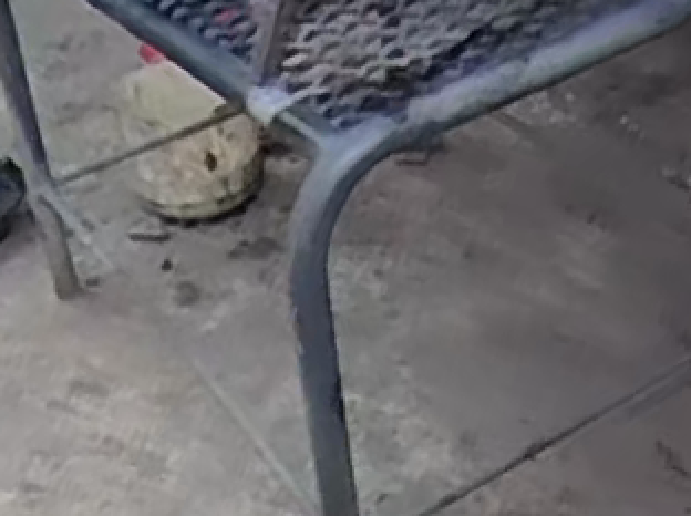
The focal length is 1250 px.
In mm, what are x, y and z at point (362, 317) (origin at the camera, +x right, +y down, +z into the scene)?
(18, 61, 1288)

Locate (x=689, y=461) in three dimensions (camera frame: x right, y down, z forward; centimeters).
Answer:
(30.1, 17.9, 107.8)

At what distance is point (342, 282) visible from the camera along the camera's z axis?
4.373ft

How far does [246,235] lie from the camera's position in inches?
55.15

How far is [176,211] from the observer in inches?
56.63

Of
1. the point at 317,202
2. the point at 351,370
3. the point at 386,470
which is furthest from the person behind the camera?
the point at 351,370

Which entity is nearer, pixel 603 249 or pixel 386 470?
pixel 386 470

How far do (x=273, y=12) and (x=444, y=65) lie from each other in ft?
0.364

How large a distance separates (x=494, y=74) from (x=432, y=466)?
0.491 metres

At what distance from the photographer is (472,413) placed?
3.873 ft

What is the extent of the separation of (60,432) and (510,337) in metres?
0.444

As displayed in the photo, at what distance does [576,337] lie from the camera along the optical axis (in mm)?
1241

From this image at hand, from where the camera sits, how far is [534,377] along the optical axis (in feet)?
3.996

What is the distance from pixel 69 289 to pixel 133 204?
129 millimetres

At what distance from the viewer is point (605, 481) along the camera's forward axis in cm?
107.7

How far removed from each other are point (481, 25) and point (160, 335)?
60.0 cm

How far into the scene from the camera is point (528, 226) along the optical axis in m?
1.350

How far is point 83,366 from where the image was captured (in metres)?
1.275

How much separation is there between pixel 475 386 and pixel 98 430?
358 millimetres

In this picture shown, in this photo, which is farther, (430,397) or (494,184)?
(494,184)

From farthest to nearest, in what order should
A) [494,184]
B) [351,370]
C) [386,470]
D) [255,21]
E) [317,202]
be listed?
[494,184]
[351,370]
[386,470]
[255,21]
[317,202]

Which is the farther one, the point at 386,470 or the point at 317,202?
the point at 386,470

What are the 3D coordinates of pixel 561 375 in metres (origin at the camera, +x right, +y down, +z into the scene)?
(0.212, 0.115, 1.218)
